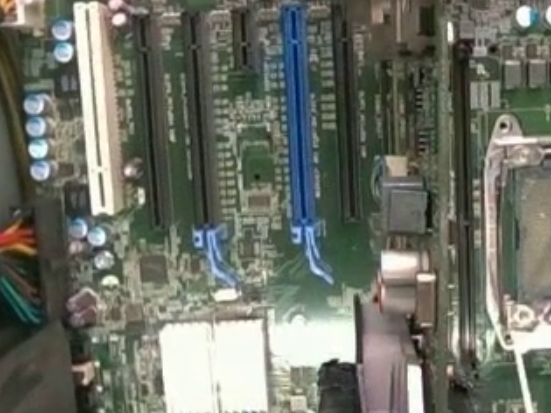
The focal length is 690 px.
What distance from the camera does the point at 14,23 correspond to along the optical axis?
274mm

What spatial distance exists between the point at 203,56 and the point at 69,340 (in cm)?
13.5

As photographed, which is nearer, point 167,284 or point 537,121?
point 537,121

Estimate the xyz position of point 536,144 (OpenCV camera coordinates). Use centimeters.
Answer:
(10.9, -2.6, 27.8)

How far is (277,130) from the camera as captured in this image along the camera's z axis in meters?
0.292

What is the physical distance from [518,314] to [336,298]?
79mm

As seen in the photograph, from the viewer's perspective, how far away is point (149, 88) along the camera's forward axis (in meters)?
0.286

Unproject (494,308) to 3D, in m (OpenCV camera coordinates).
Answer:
(0.095, 0.045, 0.293)

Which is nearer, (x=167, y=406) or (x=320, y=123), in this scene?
(x=320, y=123)

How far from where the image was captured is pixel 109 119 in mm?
290

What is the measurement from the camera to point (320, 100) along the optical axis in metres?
0.287

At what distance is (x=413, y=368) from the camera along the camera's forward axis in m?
0.129

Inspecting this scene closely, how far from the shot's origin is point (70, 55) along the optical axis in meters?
0.289

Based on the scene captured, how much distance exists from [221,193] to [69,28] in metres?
0.091

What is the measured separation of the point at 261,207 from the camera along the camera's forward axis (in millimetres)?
297

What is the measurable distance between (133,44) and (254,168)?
71mm

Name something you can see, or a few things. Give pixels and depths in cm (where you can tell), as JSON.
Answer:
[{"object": "motherboard", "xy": [237, 184], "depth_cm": 29.7}, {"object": "gpu", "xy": [403, 221]}]
